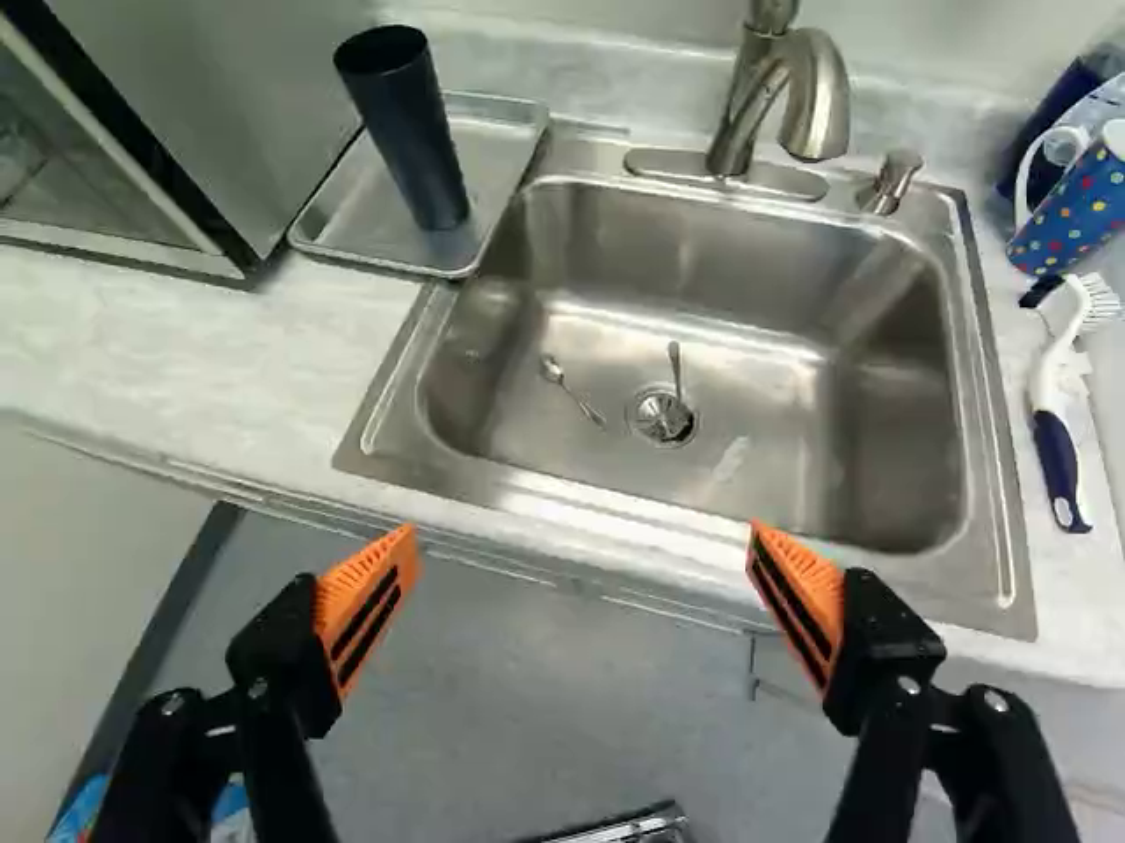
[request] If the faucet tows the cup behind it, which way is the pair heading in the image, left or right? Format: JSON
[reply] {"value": "right"}
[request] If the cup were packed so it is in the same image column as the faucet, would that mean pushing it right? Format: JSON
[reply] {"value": "yes"}
